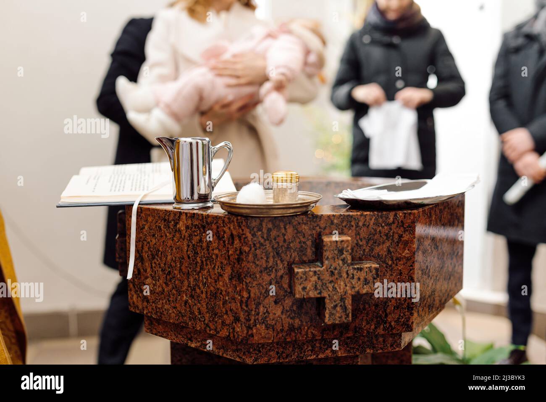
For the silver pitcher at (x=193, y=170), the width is fourteen centimetres.
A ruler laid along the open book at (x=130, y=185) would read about thirty-five centimetres.
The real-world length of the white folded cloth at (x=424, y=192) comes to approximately twenty-eight centimetres.
